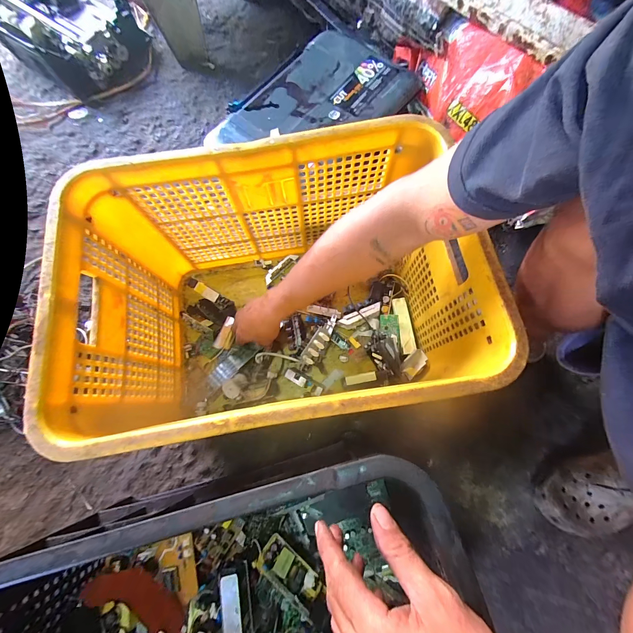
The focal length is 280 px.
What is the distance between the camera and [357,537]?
40.2cm

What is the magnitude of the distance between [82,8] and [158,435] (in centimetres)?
116.7

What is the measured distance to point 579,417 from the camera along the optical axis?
0.54 metres

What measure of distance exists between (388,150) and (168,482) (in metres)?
0.68

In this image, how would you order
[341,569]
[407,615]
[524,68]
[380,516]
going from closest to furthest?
[407,615] < [341,569] < [380,516] < [524,68]

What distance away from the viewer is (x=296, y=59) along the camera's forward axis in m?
0.61

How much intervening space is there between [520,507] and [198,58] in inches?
50.00

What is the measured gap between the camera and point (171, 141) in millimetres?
741

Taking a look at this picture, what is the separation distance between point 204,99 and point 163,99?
109 millimetres

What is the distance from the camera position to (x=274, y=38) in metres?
0.79

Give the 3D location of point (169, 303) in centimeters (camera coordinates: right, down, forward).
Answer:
(-29.3, -2.6, 56.6)

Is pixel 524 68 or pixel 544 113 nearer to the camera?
pixel 544 113

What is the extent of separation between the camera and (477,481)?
0.52 m

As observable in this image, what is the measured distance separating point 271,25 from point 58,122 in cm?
61.7

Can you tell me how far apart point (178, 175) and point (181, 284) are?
0.964 feet

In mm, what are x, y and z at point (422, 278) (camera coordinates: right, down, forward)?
(179, -65, 482)

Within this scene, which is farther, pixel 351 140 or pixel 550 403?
pixel 550 403

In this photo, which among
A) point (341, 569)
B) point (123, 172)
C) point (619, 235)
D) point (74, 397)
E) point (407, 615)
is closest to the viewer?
point (619, 235)

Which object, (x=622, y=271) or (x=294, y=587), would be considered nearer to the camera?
(x=622, y=271)

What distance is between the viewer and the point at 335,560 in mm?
202

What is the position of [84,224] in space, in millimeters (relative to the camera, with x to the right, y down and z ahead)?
(-308, -122, 379)

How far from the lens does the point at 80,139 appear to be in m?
0.72

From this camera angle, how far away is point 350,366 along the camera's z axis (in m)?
0.58
